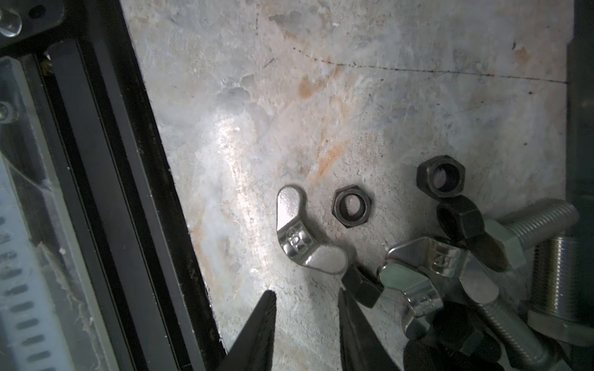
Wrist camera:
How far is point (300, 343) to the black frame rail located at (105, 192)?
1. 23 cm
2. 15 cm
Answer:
2
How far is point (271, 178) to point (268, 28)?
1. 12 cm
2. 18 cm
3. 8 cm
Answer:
3
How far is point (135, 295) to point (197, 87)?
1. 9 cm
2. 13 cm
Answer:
2
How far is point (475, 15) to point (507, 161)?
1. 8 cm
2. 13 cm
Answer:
1
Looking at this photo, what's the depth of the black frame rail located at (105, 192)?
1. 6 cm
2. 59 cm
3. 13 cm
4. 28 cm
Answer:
3
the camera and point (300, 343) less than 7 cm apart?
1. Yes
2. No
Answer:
2
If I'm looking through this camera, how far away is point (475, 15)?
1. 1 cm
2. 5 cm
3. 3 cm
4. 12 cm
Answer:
4
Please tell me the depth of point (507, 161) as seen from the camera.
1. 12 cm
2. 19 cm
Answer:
1
